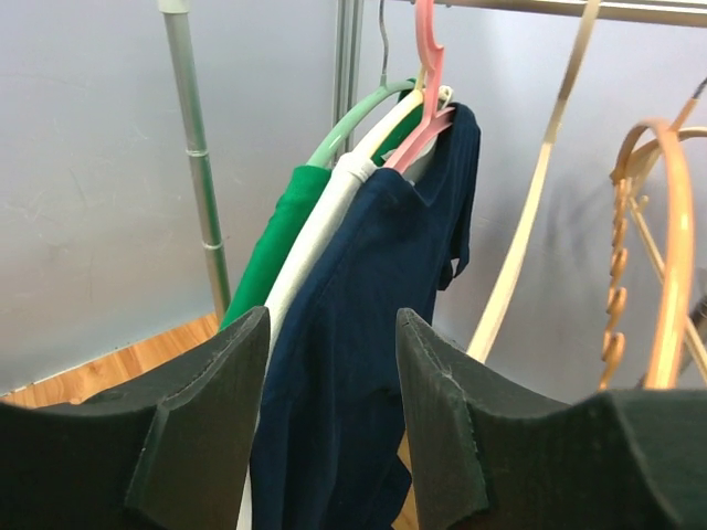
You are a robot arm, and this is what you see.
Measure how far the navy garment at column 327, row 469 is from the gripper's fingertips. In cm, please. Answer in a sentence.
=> Distance from the claw tips to the navy garment at column 327, row 469 is estimated at 15.9 centimeters.
